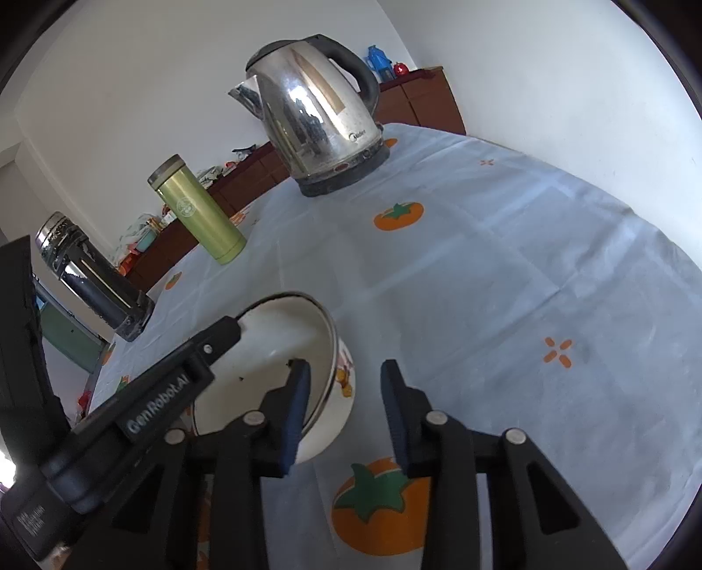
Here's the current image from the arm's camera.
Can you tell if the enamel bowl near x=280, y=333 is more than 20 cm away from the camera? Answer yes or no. No
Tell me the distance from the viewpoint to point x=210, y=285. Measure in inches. 14.4 in
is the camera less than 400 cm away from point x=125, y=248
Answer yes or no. Yes
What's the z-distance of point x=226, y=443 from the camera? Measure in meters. 0.064 m
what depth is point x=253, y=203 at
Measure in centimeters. 54.4 cm
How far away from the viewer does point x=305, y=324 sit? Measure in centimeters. 14.8 cm
